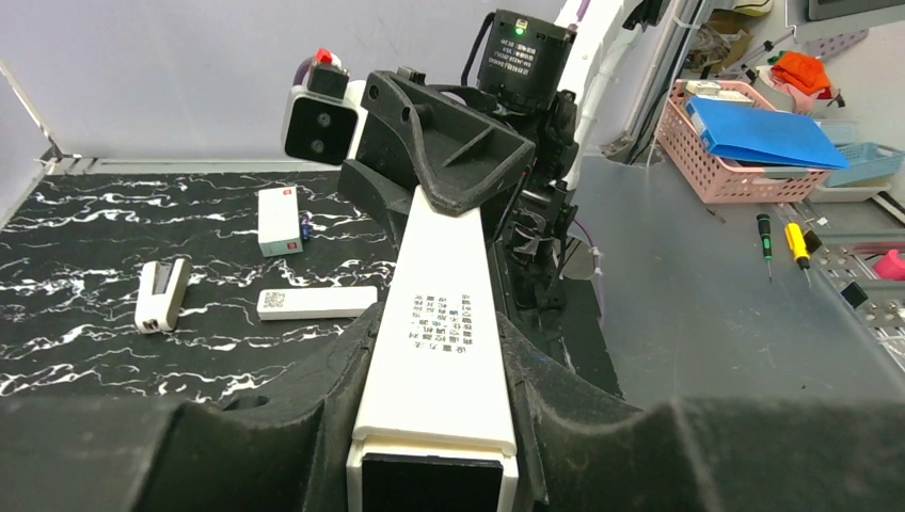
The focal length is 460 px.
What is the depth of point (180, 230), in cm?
68.3
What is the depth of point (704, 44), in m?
1.493
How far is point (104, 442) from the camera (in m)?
0.034
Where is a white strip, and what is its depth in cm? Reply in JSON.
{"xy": [317, 303], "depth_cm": 58.6}
